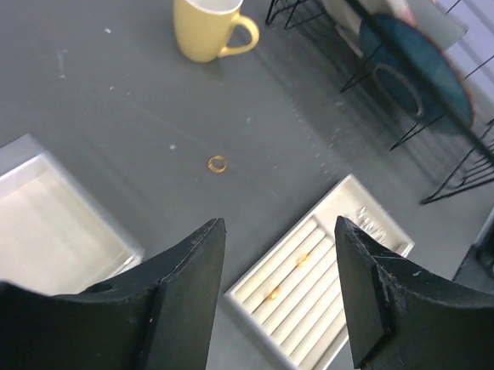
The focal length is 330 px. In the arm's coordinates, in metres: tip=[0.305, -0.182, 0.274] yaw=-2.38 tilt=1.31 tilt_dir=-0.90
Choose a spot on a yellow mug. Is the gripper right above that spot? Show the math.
Yellow mug: pixel (193, 8)
Going straight down, the gripper lands at: (207, 290)
Error right in the picture ≈ -0.056 m
Error up in the picture ≈ 0.293 m
Picture right, in the arm's axes = (cos(yaw), sin(yaw)) = (cos(-2.38), sin(-2.38)) = (-0.724, -0.690)
Picture up, in the arm's axes = (-sin(yaw), cos(yaw)) = (0.690, -0.724)
Move = error right × picture right + error up × picture up = -0.056 × (-0.724, -0.690) + 0.293 × (0.690, -0.724) = (0.243, -0.173) m
Target = tip + move = (0.305, -0.182) + (0.243, -0.173) = (0.548, -0.355) m
Length of the move = √(0.243² + (-0.173)²) = 0.298 m
Lined up (within 0.02 m)? 0.298 ≥ 0.02, so no
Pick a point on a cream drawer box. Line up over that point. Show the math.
Cream drawer box: pixel (287, 298)
Going straight down, the gripper lands at: (207, 290)
Error right in the picture ≈ 0.092 m
Error up in the picture ≈ -0.006 m
Picture right, in the arm's axes = (cos(yaw), sin(yaw)) = (cos(-2.38), sin(-2.38)) = (-0.724, -0.690)
Picture up, in the arm's axes = (-sin(yaw), cos(yaw)) = (0.690, -0.724)
Move = error right × picture right + error up × picture up = 0.092 × (-0.724, -0.690) + (-0.006) × (0.690, -0.724) = (-0.071, -0.059) m
Target = tip + move = (0.305, -0.182) + (-0.071, -0.059) = (0.234, -0.241) m
Length of the move = √((-0.071)² + (-0.059)²) = 0.092 m
Lined up already (within 0.02 m)? 0.092 ≥ 0.02, so no
